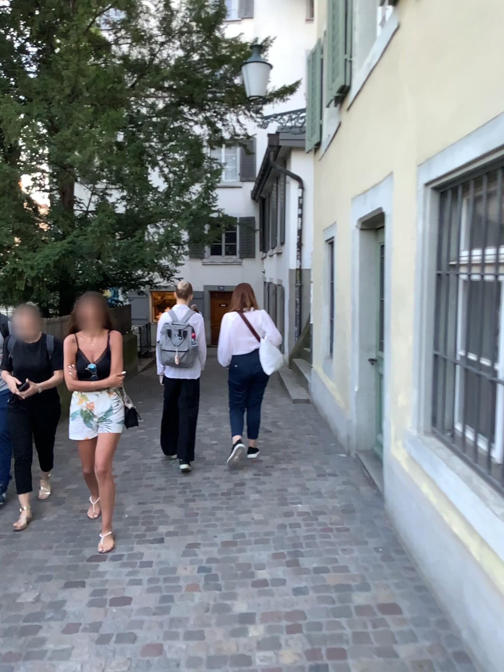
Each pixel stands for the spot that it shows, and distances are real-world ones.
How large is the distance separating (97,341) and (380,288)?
243 centimetres

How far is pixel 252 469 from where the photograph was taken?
488cm

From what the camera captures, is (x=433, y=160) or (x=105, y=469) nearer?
(x=433, y=160)

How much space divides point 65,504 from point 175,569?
1.48 meters

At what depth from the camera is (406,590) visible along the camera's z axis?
2.79m

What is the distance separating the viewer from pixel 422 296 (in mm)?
3105

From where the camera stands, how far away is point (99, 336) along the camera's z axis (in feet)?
11.7

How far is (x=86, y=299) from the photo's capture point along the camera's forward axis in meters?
3.63

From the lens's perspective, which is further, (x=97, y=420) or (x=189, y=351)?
(x=189, y=351)

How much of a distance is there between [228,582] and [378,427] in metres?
2.43

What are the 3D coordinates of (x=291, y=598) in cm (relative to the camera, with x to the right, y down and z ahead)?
(20, 134, 275)

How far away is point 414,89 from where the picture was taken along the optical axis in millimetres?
3041

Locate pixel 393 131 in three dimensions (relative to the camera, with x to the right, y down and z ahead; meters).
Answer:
(0.89, -1.24, 3.48)

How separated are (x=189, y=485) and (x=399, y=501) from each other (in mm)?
1798

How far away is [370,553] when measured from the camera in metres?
3.20

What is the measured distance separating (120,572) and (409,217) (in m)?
2.56

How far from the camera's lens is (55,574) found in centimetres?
312

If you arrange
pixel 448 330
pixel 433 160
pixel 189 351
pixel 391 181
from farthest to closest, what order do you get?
pixel 189 351 > pixel 391 181 > pixel 448 330 > pixel 433 160

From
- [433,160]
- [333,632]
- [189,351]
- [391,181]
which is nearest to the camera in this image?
[333,632]

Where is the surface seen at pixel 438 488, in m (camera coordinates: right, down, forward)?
(0.92, 0.79, 2.74)

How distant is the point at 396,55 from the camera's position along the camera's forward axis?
3.40 metres

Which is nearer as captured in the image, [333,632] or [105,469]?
[333,632]

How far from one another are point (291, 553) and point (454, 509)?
112 cm
